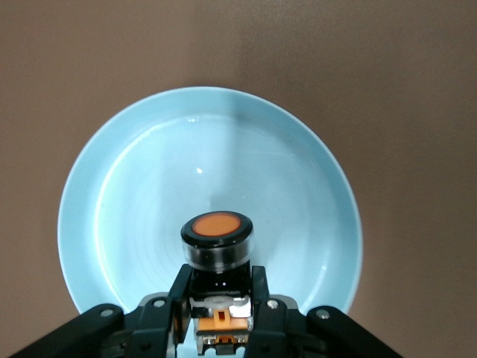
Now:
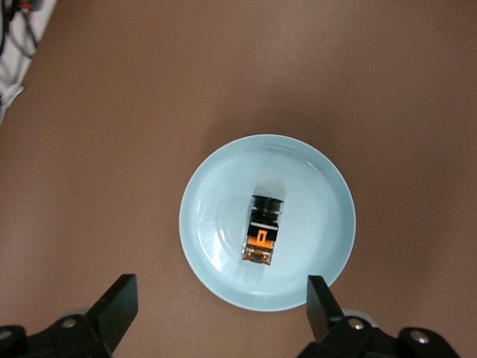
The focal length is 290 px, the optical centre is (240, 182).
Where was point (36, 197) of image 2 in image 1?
out of view
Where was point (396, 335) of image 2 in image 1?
on the gripper
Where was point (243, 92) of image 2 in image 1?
[115, 35]
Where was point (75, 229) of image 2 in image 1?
out of view
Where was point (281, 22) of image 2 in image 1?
out of view
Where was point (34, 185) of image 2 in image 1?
out of view
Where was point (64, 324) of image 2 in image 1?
on the gripper
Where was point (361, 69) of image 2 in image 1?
out of view
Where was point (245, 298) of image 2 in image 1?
out of view
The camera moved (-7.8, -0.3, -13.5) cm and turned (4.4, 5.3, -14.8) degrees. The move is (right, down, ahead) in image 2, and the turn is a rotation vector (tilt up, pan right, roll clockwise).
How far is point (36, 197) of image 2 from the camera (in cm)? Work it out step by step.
In image 1: out of view, so can't triangulate
Depth by eye: about 33.0 cm
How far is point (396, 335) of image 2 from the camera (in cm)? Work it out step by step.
In image 1: it moves with the camera, so can't triangulate
Depth by eye: about 30.9 cm
